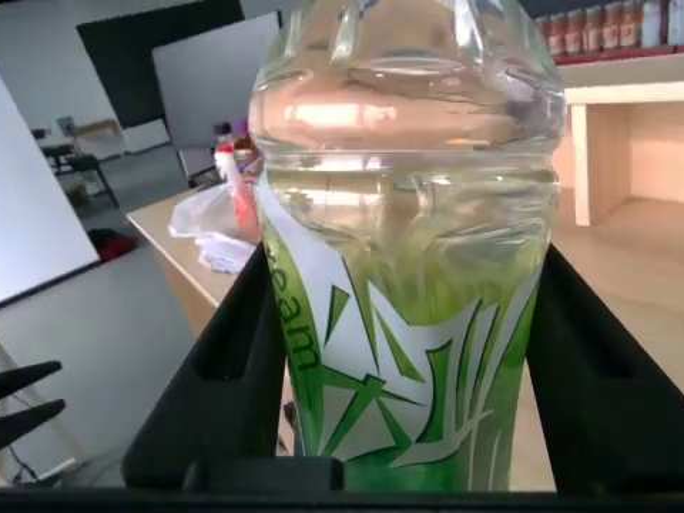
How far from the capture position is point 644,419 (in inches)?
2.72

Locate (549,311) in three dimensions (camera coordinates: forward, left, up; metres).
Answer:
(0.095, -0.043, -0.011)

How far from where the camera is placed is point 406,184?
8.1 cm

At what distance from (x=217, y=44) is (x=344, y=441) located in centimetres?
133.2

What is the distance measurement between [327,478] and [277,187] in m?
0.051

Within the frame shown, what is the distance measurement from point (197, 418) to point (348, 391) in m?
0.032

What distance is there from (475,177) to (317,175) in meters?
0.028

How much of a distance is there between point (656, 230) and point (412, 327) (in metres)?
0.535

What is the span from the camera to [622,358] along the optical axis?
0.080 metres

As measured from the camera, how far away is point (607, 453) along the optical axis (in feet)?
0.222

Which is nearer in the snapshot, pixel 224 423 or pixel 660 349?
pixel 224 423

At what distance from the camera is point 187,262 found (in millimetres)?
865

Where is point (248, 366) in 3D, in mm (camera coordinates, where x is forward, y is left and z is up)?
(84, 16, -20)

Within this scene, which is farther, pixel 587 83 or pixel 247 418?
pixel 587 83

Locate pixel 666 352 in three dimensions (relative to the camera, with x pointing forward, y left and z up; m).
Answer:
(0.350, -0.254, -0.075)

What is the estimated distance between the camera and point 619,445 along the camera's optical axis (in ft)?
0.217

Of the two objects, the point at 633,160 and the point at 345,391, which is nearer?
the point at 345,391

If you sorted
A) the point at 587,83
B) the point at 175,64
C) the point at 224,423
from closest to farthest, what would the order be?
the point at 224,423 < the point at 587,83 < the point at 175,64

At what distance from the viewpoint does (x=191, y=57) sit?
1.341 metres

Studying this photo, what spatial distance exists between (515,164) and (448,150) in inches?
0.53

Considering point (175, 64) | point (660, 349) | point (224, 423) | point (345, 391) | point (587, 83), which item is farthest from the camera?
point (175, 64)

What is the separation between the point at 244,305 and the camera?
0.098 m

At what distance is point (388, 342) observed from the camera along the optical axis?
89mm
